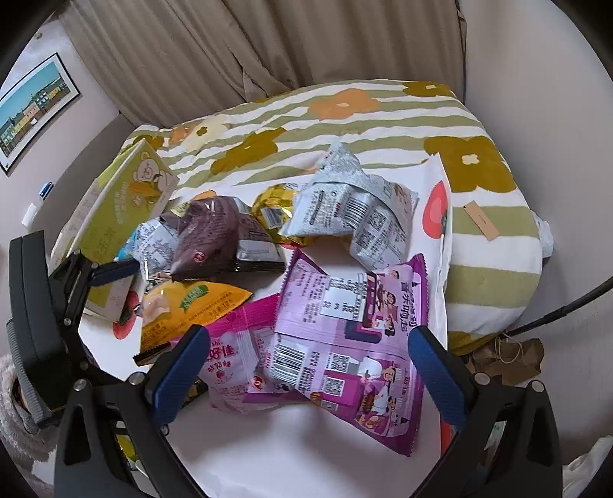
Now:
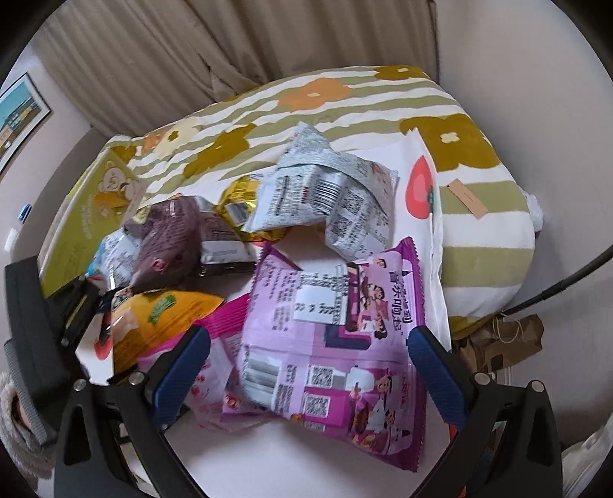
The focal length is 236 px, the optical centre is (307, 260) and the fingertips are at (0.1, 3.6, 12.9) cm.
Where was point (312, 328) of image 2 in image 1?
[335, 323]
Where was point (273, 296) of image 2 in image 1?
[305, 294]
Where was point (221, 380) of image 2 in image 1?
[245, 366]
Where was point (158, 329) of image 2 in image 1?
[188, 315]
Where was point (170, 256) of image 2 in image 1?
[210, 250]
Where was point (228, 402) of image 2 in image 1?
[254, 382]
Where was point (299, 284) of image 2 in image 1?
[327, 286]
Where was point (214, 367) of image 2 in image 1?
[240, 355]
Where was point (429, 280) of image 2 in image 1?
[434, 292]
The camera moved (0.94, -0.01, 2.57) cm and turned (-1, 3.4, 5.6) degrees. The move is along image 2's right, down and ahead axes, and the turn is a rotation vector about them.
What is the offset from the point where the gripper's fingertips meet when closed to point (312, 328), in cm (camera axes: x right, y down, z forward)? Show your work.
Match in image 1: (335, 323)
Lens distortion: too large to triangulate
Depth ~ 10.5 cm
Right of the camera = (x - centre x) * depth / focal length = (312 - 307) * 10.5 / 236 = 0.2 cm
Down from the camera = (y - centre y) * depth / focal length = (328 - 260) * 10.5 / 236 = 3.0 cm
Offset = (right, down, depth) - fingertips = (0.2, 3.0, 10.5) - (0.1, 3.6, 12.9) = (0.1, -0.6, -2.4) cm
Would the fingertips close on that exact spot? maybe
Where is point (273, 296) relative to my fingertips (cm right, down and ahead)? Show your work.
Match in image 1: (305, 294)
Lens distortion: small
With the camera's turn undone = (305, 294) rotated by (1, -3.4, -5.6) degrees = (294, 291)
Disparity in x = 294 - 273 = 21 px
Pixels from centre = 294 - 307 = -13 px
Depth = (focal length * move right - pixels from centre * move ahead) / disparity = (236 * 0.94 - (-13) * 2.57) / 21 = (221.84 - (-33.41)) / 21 = 255.25 / 21 = 12.2 cm
Right of the camera = (x - centre x) * depth / focal length = (273 - 307) * 12.2 / 236 = -1.8 cm
Down from the camera = (y - centre y) * depth / focal length = (296 - 260) * 12.2 / 236 = 1.9 cm
Offset = (right, down, depth) - fingertips = (-1.8, 1.9, 12.2) - (0.1, 3.6, 12.9) = (-1.9, -1.7, -0.7) cm
Would the fingertips close on that exact spot? no
